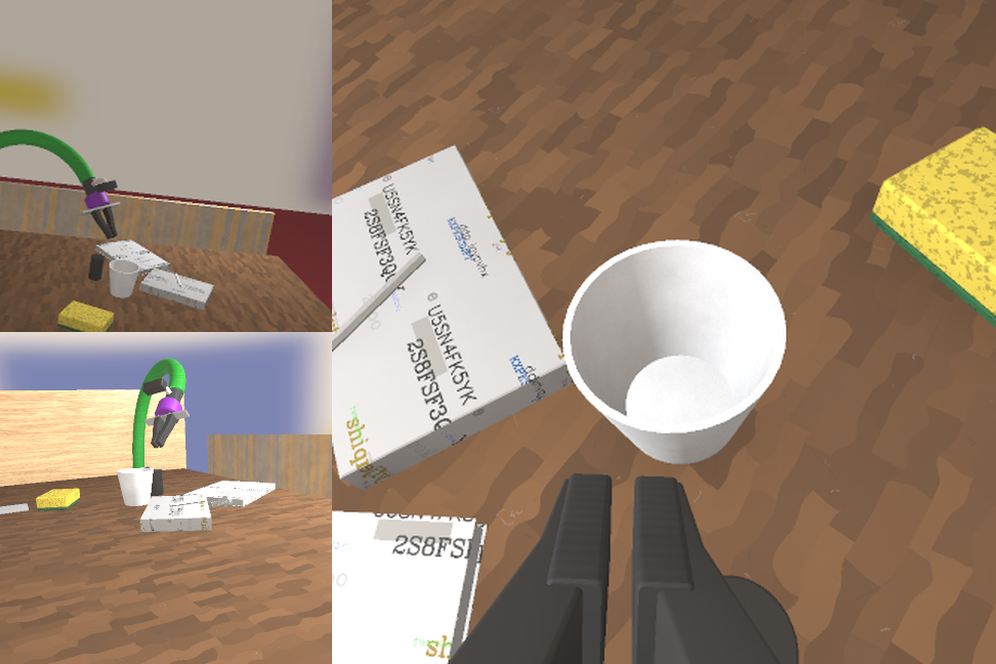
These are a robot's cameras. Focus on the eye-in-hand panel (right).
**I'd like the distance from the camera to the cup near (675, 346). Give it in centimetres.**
It's 28.4 cm away.

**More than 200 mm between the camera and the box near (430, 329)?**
yep

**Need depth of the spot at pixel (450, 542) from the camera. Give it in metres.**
That's 0.237 m.

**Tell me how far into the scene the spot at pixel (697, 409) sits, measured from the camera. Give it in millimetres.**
275 mm from the camera.

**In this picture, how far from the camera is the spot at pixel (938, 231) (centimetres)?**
The camera is 28.9 cm from the spot at pixel (938, 231).

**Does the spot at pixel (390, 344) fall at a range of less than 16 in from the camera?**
yep

